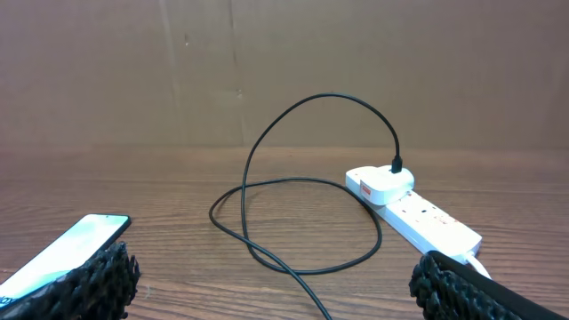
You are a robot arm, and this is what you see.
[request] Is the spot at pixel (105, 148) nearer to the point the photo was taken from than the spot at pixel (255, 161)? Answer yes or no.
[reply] No.
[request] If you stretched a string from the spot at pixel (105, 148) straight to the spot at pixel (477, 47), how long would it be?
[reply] 81.2 cm.
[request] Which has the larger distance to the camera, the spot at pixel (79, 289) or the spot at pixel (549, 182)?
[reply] The spot at pixel (549, 182).
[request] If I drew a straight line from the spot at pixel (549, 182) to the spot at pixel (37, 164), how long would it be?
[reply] 97.3 cm.
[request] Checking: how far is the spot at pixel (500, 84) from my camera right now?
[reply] 53.1 cm.
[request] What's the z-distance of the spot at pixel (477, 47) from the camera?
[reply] 51.1 cm.
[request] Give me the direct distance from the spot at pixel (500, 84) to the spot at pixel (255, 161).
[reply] 48.5 cm.
